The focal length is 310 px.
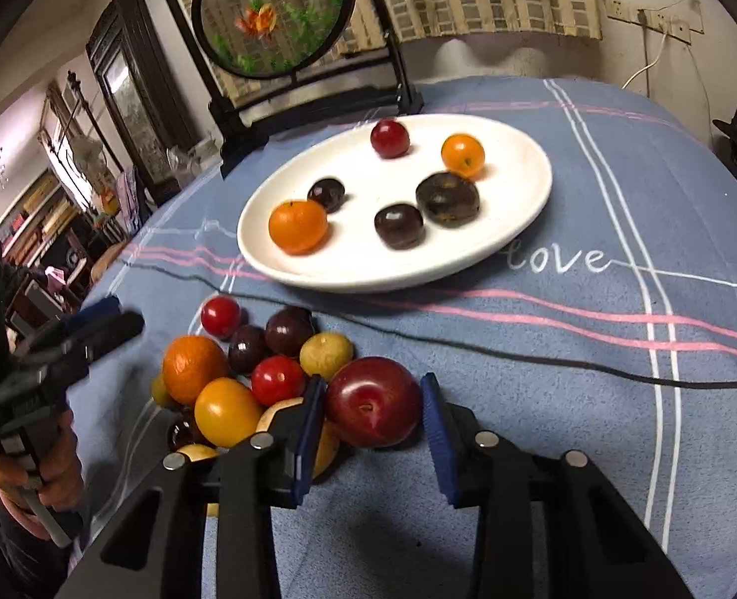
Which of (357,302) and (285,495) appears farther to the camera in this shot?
(357,302)

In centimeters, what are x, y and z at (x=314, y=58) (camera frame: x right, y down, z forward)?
(-8.4, -36.6, 35.4)

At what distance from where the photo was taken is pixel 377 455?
125 millimetres

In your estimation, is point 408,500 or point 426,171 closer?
point 408,500

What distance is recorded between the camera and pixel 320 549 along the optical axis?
0.100m

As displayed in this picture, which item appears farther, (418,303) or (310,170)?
(310,170)

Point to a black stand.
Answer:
(270,24)

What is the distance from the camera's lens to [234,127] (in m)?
0.486

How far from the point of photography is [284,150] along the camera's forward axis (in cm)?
44.6

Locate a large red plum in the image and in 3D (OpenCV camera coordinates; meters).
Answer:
[374, 401], at (0.002, 0.038, 0.110)

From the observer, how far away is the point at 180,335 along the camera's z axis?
0.745 ft

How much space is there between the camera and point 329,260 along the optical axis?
21.4cm

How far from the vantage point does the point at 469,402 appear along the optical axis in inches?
4.93

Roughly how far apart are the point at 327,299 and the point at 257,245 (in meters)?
0.076

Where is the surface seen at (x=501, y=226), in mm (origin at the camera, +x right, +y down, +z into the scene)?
(86, -47, 181)

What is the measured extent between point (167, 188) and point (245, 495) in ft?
6.549

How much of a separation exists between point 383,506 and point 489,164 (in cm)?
25.7

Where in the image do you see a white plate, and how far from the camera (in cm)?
(529,213), 14.7 cm

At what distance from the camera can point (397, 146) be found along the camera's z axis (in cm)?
27.9

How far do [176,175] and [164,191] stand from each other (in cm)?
80.9

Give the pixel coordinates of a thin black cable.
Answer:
(531, 358)
